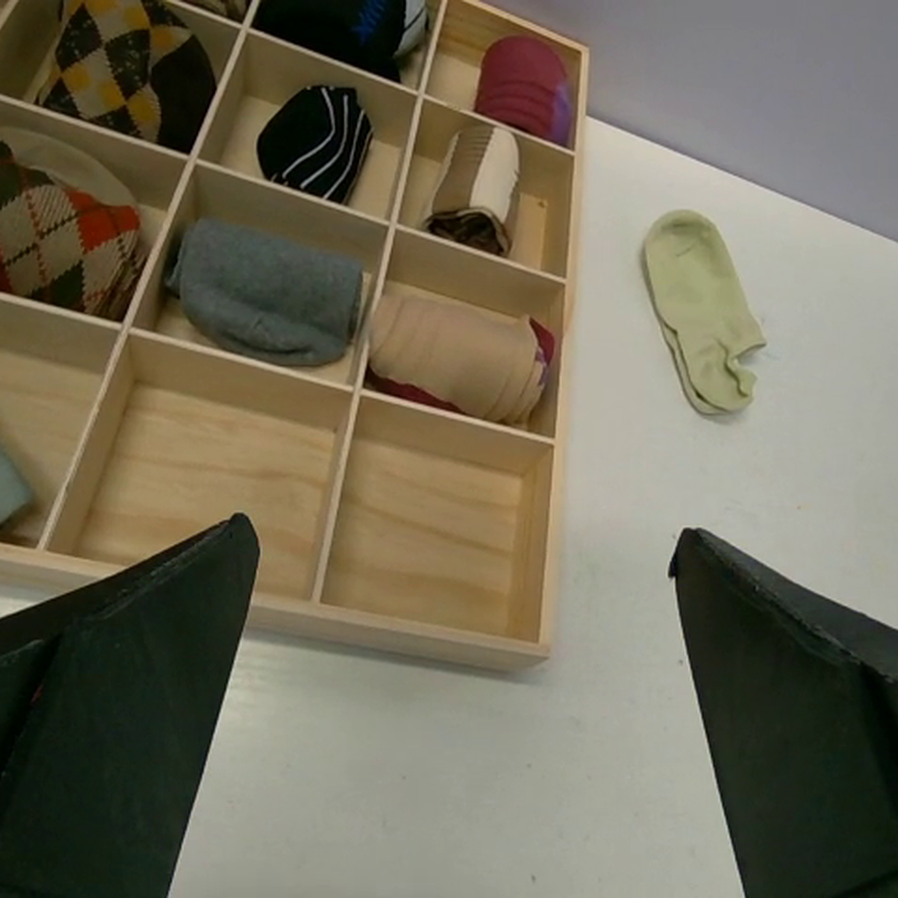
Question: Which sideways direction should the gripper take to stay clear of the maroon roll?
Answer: Left

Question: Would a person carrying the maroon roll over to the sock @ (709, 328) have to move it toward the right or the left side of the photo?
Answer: Right

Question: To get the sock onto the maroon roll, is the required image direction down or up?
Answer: Up

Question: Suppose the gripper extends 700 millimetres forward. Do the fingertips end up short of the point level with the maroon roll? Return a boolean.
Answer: False

